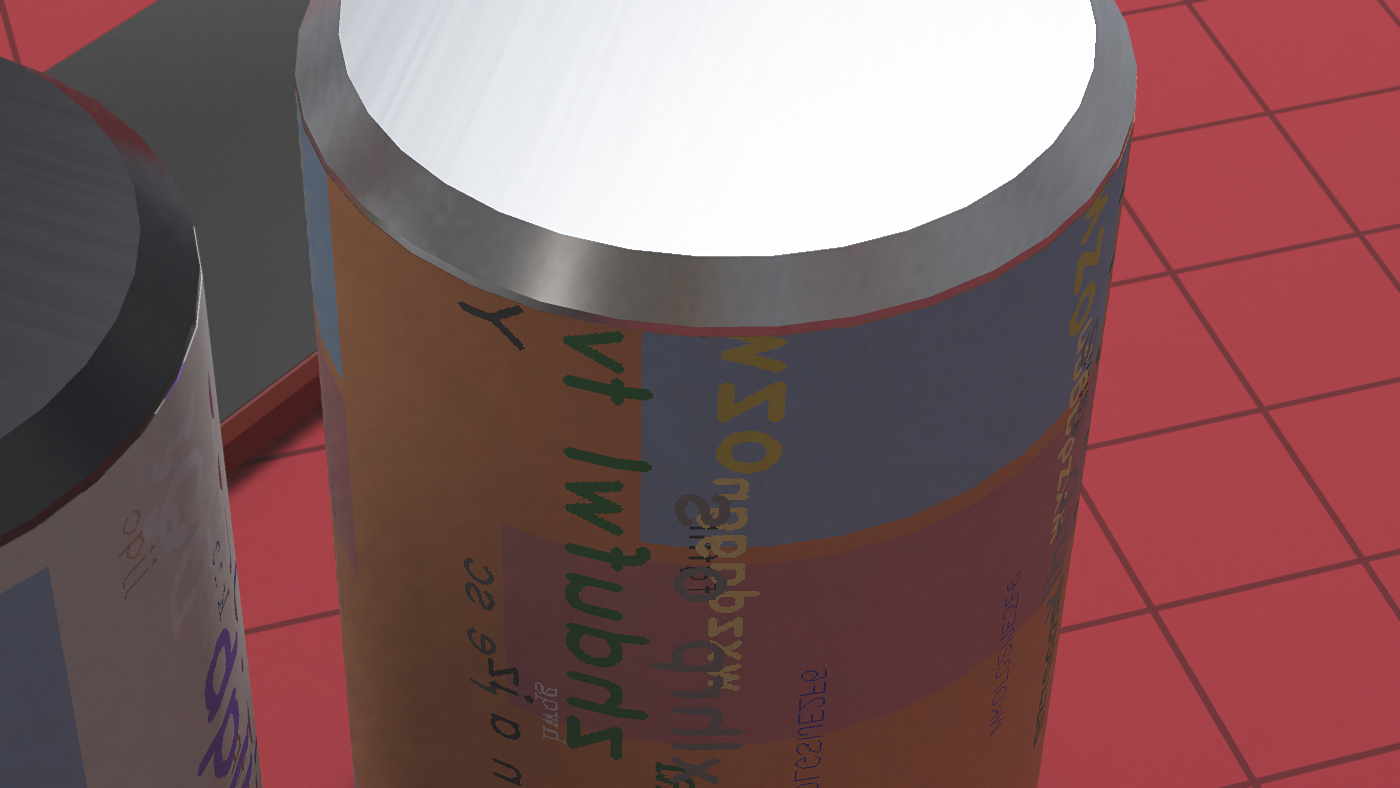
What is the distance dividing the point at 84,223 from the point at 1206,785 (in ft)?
0.554

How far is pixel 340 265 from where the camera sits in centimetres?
26.7

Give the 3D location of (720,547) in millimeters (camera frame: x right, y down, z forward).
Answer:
(2, 13, 264)

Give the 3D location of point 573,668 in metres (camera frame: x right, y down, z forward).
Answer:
(-0.011, 0.024, 0.277)

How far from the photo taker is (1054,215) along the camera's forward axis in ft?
0.842

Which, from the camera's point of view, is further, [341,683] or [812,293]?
[341,683]

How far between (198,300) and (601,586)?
0.053 meters

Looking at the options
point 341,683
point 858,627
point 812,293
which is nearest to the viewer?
point 812,293

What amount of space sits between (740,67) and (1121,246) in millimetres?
164

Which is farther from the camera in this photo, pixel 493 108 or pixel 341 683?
pixel 341 683

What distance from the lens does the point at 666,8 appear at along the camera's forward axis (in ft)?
0.890

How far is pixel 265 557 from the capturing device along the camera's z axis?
1.227 ft

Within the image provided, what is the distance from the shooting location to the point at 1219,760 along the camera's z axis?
35.4cm

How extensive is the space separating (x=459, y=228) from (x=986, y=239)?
4.3 centimetres

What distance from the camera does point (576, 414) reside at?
0.839 ft

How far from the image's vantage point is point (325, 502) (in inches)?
15.00

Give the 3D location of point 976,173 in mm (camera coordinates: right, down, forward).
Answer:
(23, -18, 255)

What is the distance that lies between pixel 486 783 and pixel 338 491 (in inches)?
1.22

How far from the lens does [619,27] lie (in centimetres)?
26.9

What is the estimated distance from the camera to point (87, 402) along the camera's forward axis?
21.8cm

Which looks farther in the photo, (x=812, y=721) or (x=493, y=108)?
(x=812, y=721)

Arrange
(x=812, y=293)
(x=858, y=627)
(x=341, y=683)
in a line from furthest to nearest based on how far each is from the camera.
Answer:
1. (x=341, y=683)
2. (x=858, y=627)
3. (x=812, y=293)
